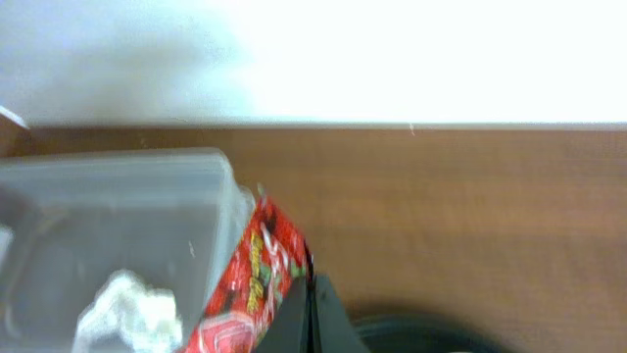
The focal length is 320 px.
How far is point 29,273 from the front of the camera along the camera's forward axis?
39.4 cm

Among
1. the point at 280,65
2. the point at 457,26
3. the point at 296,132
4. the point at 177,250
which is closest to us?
the point at 457,26

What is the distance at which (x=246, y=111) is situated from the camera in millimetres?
443

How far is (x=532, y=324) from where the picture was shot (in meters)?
0.311

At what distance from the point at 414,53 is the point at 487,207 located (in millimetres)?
195

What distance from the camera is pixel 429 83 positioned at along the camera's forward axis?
0.360 metres

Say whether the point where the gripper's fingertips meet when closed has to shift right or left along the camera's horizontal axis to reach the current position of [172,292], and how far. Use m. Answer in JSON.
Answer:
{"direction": "left", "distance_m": 0.161}

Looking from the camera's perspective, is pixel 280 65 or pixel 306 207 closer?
pixel 280 65

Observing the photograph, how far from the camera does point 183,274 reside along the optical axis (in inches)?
14.55

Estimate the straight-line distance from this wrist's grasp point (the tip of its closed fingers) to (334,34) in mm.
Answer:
280

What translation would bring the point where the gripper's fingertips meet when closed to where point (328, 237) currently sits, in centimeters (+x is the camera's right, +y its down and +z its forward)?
(1.7, 3.7, 28.1)

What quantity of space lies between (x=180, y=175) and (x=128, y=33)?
0.161m

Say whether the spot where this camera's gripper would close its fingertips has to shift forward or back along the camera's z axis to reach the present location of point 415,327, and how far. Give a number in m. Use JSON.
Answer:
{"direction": "forward", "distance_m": 0.210}

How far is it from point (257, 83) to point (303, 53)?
7.9cm

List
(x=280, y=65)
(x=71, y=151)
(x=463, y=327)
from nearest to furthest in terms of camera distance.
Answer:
(x=463, y=327) < (x=280, y=65) < (x=71, y=151)

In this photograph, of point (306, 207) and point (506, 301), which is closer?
point (506, 301)

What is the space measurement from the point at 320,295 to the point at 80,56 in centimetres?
44.4

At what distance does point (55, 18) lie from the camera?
328 mm

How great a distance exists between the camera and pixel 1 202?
1.282ft

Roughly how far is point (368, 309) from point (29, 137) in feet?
1.935

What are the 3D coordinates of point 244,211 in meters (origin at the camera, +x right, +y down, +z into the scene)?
(-0.087, 0.042, 0.395)

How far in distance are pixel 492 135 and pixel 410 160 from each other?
110 mm

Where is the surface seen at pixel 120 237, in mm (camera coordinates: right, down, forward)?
(-246, 77, 401)

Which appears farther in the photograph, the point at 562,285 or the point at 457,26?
the point at 562,285

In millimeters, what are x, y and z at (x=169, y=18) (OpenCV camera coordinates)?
(-144, -158, 313)

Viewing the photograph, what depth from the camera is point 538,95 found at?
0.360 meters

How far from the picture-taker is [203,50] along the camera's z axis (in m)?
0.348
